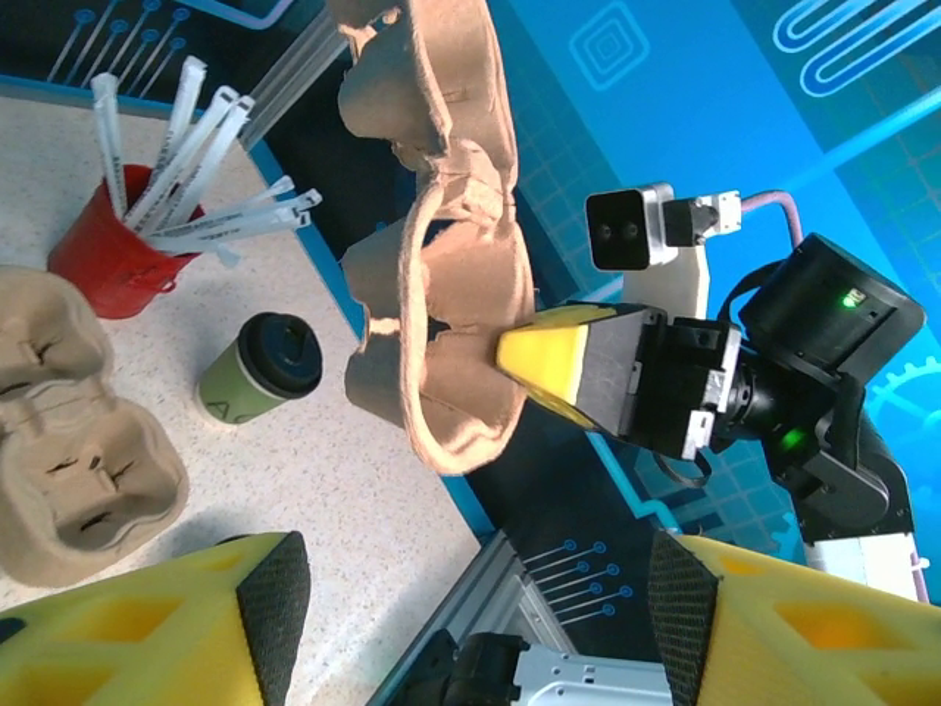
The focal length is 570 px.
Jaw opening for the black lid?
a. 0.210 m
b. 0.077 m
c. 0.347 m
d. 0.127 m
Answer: b
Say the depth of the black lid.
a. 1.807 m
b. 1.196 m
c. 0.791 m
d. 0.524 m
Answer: d
